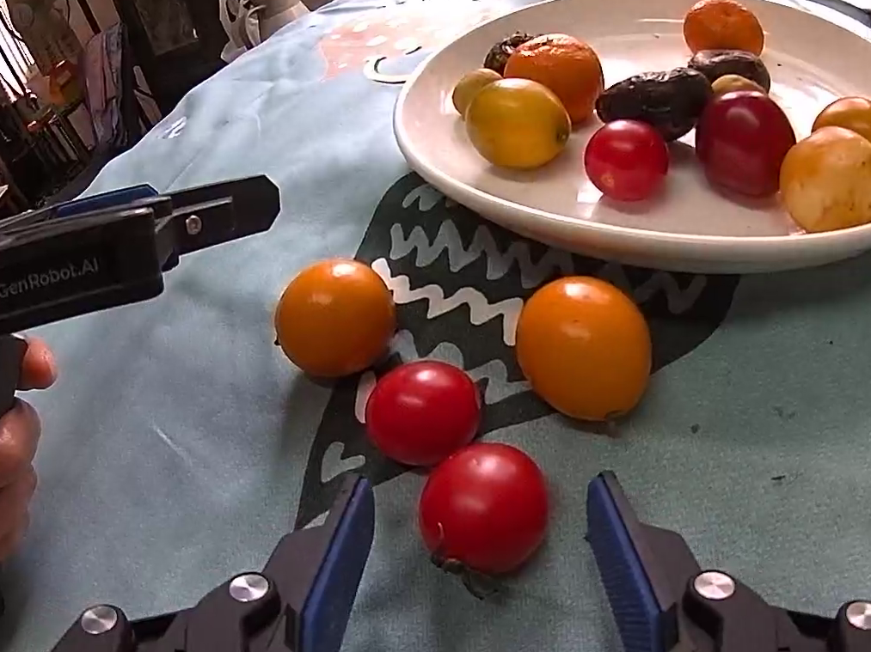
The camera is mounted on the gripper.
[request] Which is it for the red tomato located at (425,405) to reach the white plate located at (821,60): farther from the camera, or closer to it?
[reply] farther
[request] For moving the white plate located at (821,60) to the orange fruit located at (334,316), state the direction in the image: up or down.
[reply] down
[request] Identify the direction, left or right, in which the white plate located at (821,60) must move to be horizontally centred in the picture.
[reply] left
